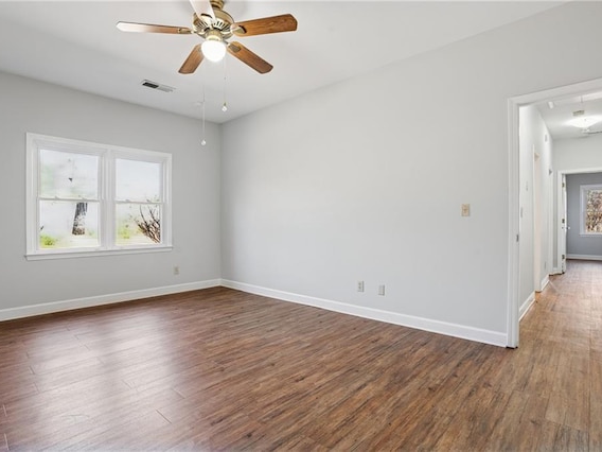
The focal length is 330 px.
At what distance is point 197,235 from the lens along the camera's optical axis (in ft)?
19.3

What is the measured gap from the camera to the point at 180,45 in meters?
3.39

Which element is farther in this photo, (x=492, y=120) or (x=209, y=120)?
(x=209, y=120)

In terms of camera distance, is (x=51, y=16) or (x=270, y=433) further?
(x=51, y=16)

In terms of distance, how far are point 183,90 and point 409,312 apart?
4063 millimetres

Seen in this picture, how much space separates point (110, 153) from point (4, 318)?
2470 millimetres

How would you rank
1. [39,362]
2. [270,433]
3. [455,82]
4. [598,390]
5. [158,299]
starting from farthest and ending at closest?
[158,299] > [455,82] > [39,362] > [598,390] > [270,433]

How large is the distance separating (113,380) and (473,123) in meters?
3.81

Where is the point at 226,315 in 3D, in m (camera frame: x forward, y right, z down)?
(4.20, -0.94, 1.12)

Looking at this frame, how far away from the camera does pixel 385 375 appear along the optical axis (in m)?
2.54

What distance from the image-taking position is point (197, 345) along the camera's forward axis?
3175 mm

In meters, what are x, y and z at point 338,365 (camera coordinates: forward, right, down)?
(2.71, 0.30, 1.13)

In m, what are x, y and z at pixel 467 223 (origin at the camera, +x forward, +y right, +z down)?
(3.31, 1.65, -0.03)

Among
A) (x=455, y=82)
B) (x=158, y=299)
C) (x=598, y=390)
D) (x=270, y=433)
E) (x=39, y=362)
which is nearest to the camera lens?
(x=270, y=433)

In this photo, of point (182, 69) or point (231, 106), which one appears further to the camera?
point (231, 106)

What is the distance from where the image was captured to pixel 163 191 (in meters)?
5.54

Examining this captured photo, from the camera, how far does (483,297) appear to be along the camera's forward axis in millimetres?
3219

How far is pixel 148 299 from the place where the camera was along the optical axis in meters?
5.06

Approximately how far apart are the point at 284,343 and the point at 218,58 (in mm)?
2585

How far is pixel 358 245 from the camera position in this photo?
13.6 ft

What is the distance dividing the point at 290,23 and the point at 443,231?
2.41 metres

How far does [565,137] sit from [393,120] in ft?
19.0

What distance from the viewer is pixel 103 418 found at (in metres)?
1.96
